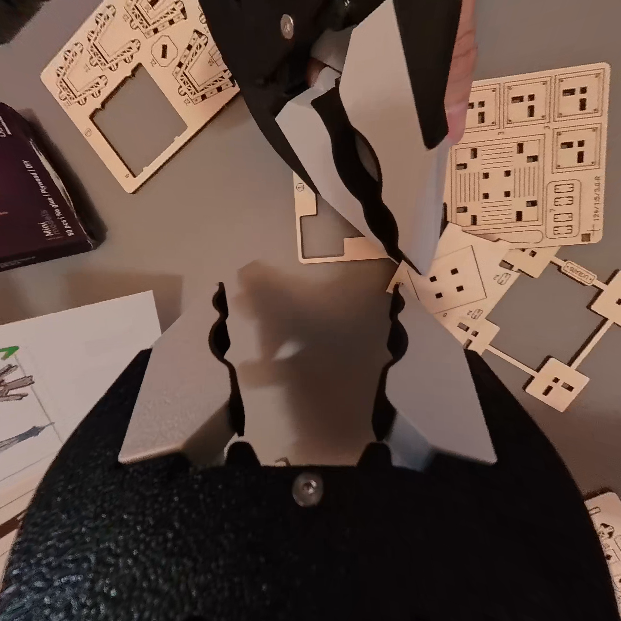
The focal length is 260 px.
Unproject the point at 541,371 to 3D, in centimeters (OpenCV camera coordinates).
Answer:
(13.9, 3.6, 15.6)

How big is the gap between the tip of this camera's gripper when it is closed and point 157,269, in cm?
10.6

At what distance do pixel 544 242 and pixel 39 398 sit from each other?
0.898ft

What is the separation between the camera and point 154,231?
17.2cm

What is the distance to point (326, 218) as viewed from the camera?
160 mm

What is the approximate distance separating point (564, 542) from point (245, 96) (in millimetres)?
178

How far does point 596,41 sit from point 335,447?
10.61 inches

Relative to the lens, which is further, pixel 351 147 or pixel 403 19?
pixel 351 147

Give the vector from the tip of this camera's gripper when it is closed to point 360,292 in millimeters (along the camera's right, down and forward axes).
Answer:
(32, 3, 11)

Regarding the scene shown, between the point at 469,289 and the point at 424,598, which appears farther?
the point at 469,289

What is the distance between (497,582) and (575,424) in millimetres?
182

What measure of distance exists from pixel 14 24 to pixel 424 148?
11.1cm

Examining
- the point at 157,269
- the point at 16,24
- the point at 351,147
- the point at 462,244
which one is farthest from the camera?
the point at 157,269

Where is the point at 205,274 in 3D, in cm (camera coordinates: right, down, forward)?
(-6.9, -2.4, 17.3)

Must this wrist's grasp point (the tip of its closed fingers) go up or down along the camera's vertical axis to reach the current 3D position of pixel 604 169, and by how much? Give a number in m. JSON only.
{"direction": "up", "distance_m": 0.060}

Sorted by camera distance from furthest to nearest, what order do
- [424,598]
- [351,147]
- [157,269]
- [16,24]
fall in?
[157,269] > [351,147] > [16,24] > [424,598]

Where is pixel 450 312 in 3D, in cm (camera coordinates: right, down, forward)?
(8.5, 0.1, 15.8)

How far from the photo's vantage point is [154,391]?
7.3 cm

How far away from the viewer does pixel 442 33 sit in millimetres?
69

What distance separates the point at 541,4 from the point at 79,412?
323 mm

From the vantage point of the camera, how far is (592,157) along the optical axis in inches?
5.45

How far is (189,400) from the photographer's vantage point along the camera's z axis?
0.234 feet

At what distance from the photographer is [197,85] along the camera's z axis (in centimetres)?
15.6

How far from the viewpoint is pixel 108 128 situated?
0.546 feet

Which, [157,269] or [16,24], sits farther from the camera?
[157,269]

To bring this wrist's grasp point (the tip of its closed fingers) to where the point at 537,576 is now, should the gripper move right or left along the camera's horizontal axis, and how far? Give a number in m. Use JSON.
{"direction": "right", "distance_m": 0.036}

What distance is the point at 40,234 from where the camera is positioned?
0.151m
